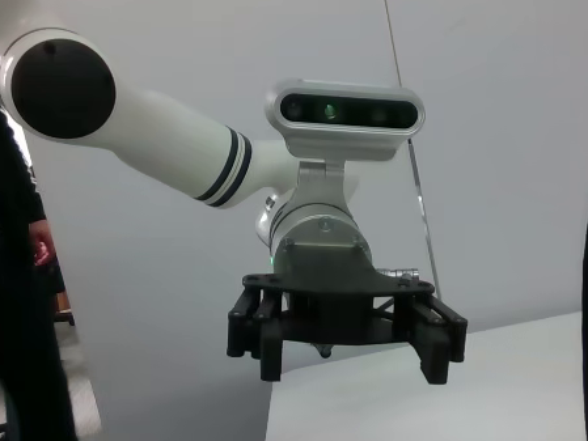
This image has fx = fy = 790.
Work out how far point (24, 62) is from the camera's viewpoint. Roughly 44.3 cm.
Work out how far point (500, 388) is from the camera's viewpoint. Roughly 67.8 cm.
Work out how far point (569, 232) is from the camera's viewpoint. Roughly 84.9 cm.
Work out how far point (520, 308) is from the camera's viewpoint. Roughly 86.2 cm.
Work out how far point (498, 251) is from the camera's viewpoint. Roughly 85.4 cm.
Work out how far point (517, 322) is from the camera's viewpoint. Roughly 86.5 cm.
